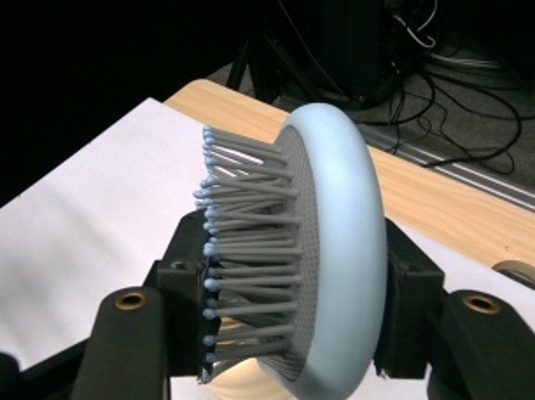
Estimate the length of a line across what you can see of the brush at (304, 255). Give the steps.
Real size: about 3.6 cm
Edge pixels: (207, 258), (385, 253)
Size in pixels = sqrt((385 - 207)^2 + (258 - 253)^2) = 178 px
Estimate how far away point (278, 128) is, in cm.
54.4
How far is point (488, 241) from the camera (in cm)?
37.4
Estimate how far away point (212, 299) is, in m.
0.08
